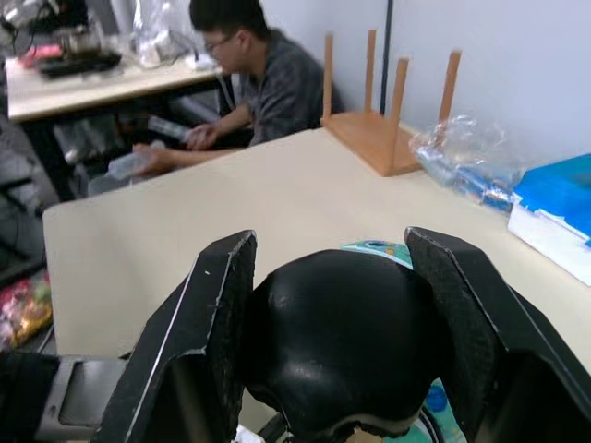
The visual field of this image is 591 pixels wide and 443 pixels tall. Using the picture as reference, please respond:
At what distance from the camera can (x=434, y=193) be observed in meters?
0.675

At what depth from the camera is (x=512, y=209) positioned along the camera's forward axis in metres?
0.531

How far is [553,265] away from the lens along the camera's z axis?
505 millimetres

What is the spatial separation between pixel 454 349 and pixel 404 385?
0.045 ft

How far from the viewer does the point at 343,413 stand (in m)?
0.063

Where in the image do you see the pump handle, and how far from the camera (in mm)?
[347, 341], 69 mm

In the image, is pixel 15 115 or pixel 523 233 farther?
pixel 15 115

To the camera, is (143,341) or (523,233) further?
(523,233)

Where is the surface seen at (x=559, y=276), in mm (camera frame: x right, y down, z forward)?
(356, 77, 488)

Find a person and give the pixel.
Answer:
[248,78]

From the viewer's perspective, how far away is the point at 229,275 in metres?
0.072

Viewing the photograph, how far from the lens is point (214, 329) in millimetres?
62

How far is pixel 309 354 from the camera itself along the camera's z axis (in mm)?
69

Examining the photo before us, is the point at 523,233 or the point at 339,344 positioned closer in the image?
the point at 339,344

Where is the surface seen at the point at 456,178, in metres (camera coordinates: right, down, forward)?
(0.284, -0.073, 0.643)

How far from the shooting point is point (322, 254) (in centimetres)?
8.8

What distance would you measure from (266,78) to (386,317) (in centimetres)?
111.9

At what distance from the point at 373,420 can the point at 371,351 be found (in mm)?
12
